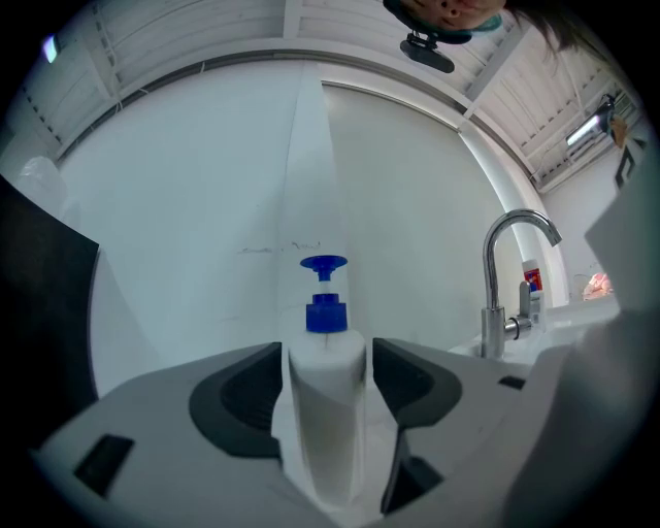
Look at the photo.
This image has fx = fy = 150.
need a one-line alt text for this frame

Fisheye wrist view of a gripper around a white pump bottle with a blue top, beside a sink faucet.

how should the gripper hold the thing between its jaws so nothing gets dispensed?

grip the body, don't press the top

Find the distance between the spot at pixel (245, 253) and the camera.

Roughly 196 mm.

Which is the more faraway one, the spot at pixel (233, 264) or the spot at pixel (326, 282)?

The spot at pixel (233, 264) sits farther back.

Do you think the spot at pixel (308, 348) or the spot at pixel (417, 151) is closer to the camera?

The spot at pixel (308, 348), I think.

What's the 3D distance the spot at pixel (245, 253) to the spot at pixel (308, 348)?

It comes to 165 mm.

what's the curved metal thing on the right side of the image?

a faucet

